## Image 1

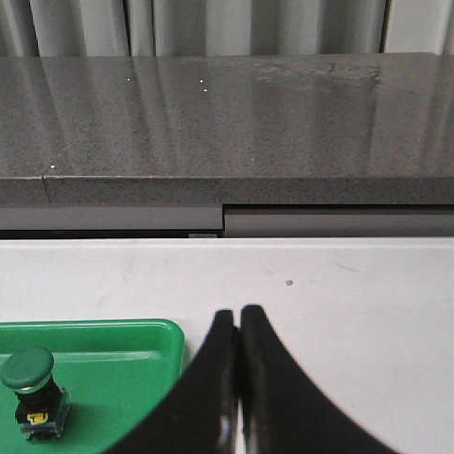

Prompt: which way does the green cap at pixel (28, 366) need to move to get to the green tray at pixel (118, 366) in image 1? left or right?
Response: right

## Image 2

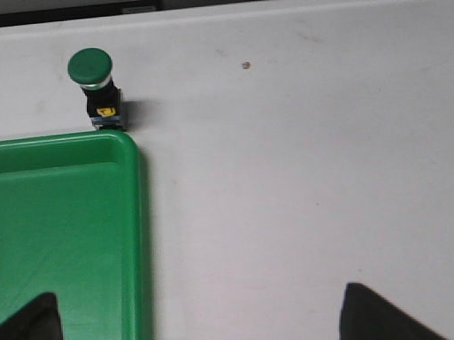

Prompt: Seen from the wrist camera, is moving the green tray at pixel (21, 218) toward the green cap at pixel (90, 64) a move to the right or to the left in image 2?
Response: right

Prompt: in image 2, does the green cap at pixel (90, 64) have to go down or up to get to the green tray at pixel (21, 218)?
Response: down

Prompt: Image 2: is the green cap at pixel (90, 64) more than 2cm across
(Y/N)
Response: Y

